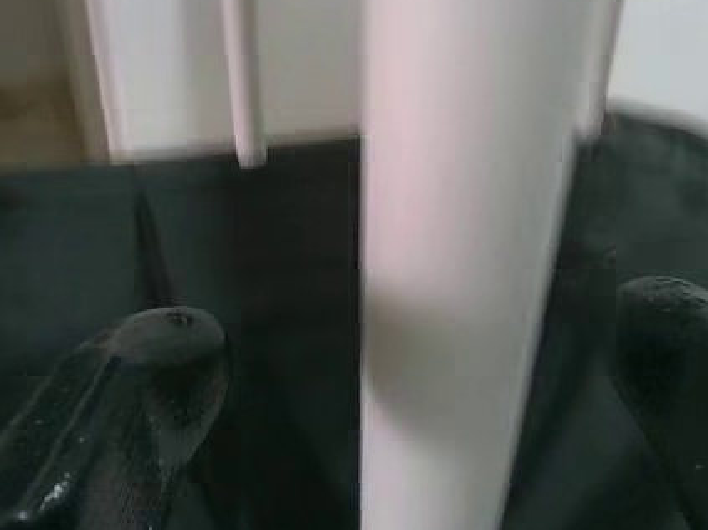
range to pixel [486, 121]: 8.7cm
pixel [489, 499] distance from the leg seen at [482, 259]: 5.1cm
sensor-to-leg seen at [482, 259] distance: 9.7cm
